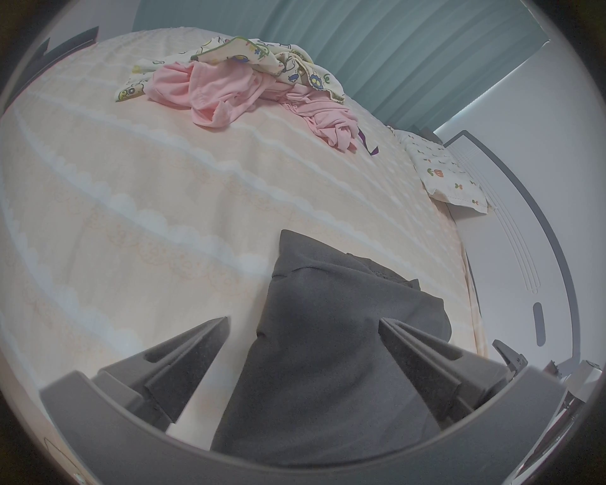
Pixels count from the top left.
(1) The spot at pixel column 331, row 156 or the spot at pixel column 321, row 302, farther from camera?
Solution: spot at pixel column 331, row 156
(2) what is distance between the spot at pixel column 290, row 337 and the spot at pixel column 365, row 116
Report lengths in mm. Leave out the unit.
Solution: 927
(3) What's the distance between the spot at pixel column 321, row 302 and the spot at pixel column 252, row 253? Report lengths in mm. Leave out the unit.
Solution: 62
(4) Is distance camera to the spot at pixel column 365, row 116 smaller than 2000 mm?
Solution: Yes
(5) Based on this photo, what's the distance between the spot at pixel column 400, row 350 and the spot at pixel column 230, row 207? Report lengths in mm. Leave out the unit.
Solution: 151
(6) The spot at pixel column 252, row 253 farther than the spot at pixel column 400, row 350 by? Report lengths in mm. Leave out the unit.
Solution: 54
(7) From the camera's point of view, is the spot at pixel column 230, row 207 or the spot at pixel column 290, row 337 farther away?
Solution: spot at pixel column 230, row 207
